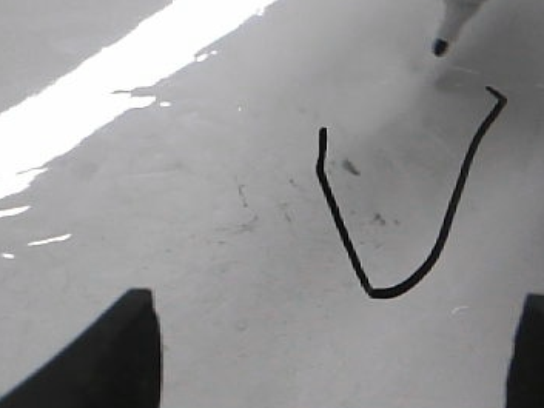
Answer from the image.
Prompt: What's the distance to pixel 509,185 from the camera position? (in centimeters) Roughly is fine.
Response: 26 cm

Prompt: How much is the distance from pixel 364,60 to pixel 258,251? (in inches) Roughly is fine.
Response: 3 in

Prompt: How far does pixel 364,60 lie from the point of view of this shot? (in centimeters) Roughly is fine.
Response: 27 cm

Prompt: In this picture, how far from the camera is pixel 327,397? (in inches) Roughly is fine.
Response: 9 in

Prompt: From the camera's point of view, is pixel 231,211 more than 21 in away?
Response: No

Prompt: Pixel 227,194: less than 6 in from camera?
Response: No

